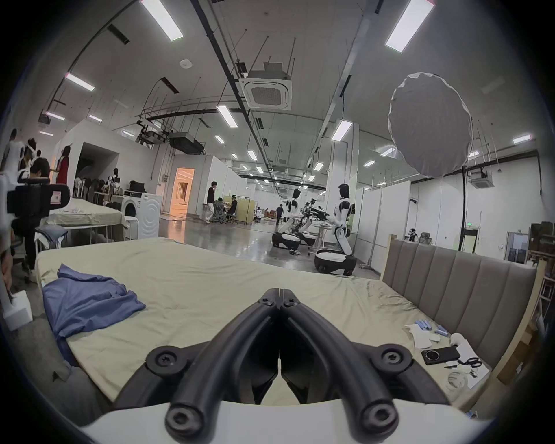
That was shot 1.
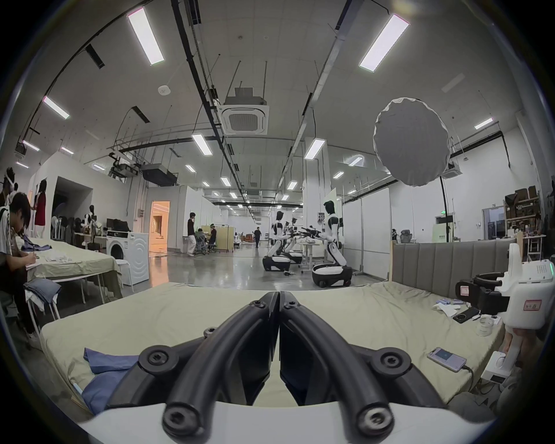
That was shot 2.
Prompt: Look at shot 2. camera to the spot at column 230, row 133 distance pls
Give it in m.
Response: 3.47 m

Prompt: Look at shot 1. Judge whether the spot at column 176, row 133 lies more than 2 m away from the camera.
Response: yes

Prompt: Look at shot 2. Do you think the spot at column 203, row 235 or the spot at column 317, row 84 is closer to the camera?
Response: the spot at column 317, row 84

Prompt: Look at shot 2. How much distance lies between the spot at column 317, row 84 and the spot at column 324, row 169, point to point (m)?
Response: 4.21 m

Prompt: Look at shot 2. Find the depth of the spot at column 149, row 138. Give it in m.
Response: 5.33 m

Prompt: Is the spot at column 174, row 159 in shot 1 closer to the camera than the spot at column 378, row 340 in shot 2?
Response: no

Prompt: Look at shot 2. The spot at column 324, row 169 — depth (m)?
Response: 6.73 m

